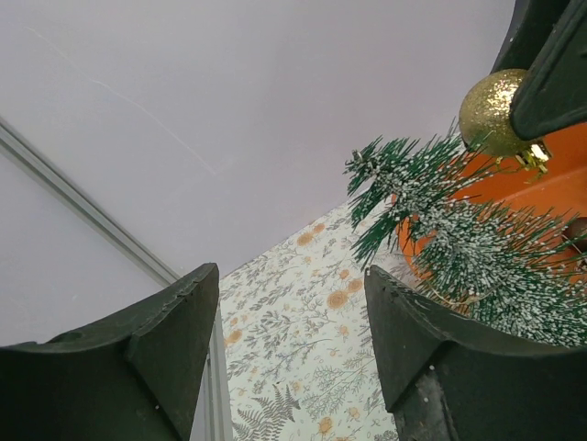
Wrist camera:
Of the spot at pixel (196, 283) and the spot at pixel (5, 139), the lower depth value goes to the spot at pixel (196, 283).
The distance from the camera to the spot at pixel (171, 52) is fifty-eight centimetres.
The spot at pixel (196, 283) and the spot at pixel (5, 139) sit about sixty-six centimetres from each other.
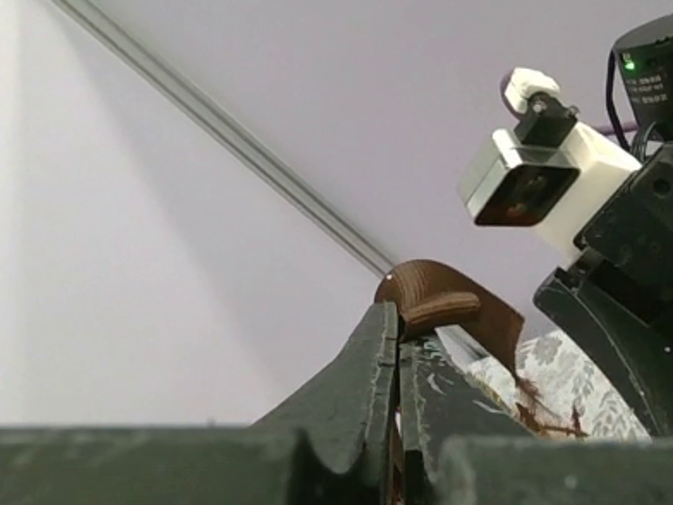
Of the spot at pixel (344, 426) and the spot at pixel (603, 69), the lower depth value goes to the spot at pixel (344, 426).
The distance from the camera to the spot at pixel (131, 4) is ninety-three centimetres.
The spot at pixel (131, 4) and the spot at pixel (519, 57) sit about fifty-three centimetres from each other.
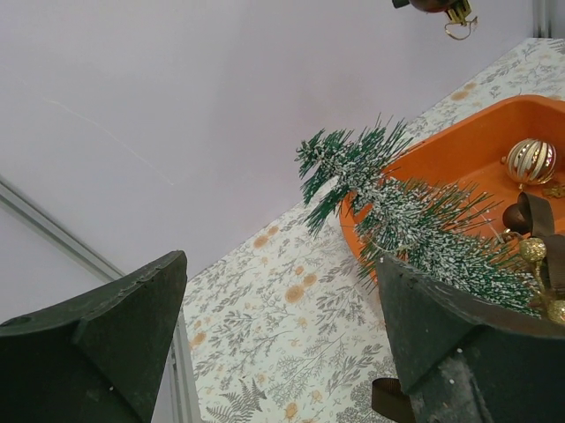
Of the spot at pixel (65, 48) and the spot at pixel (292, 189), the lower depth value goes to the spot at pixel (65, 48).
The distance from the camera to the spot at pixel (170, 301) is thirteen centimetres.
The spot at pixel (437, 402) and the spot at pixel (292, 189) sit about seventy-six centimetres from each other.
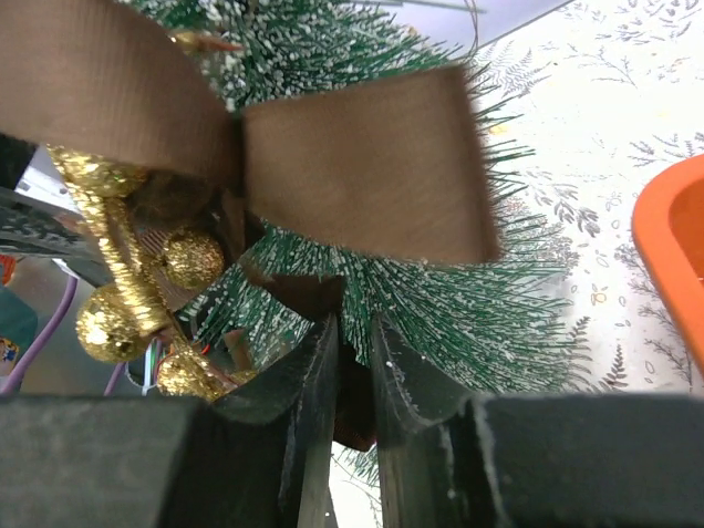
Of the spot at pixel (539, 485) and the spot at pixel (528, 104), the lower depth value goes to the spot at pixel (539, 485).
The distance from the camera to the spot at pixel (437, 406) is seven centimetres.
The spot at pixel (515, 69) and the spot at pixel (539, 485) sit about fifty-six centimetres from each other.
